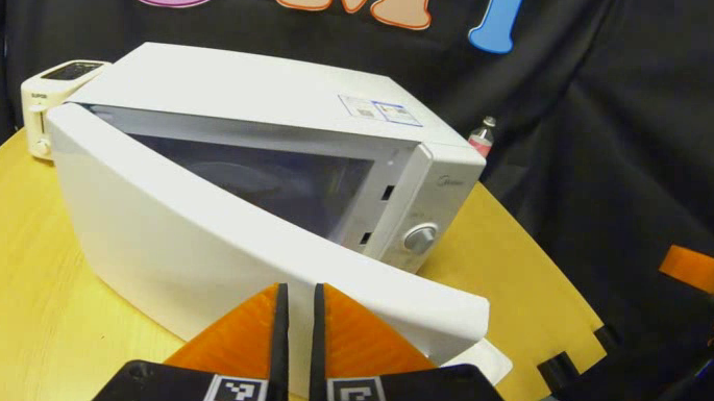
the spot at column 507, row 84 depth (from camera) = 77 centimetres
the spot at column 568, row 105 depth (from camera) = 84 centimetres
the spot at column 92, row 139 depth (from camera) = 16 centimetres
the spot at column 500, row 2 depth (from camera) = 63 centimetres
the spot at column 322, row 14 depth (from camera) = 60 centimetres
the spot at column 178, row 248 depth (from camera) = 17 centimetres
